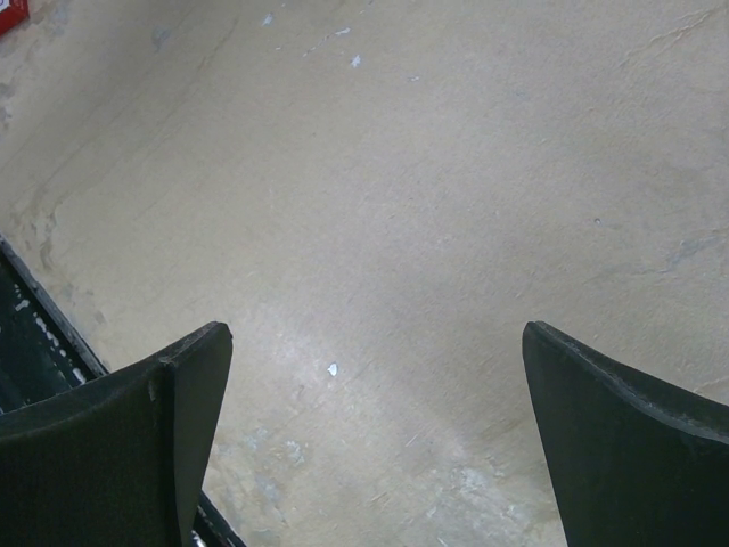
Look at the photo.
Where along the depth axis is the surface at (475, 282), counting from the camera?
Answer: 8.8 inches, roughly.
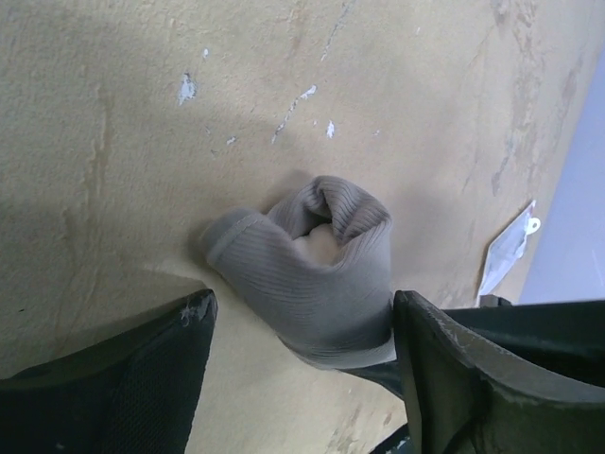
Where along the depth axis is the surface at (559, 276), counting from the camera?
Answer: 26.0 inches, roughly.
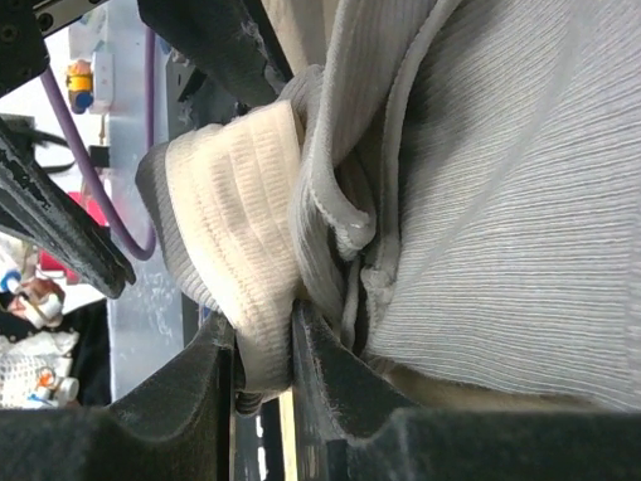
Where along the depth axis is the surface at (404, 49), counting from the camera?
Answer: 4.3 inches, roughly.
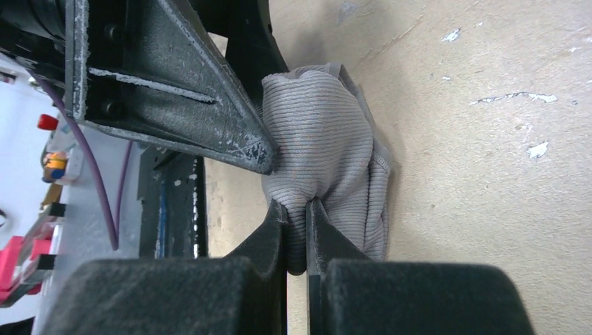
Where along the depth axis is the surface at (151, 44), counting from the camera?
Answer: 4.6 inches, roughly.
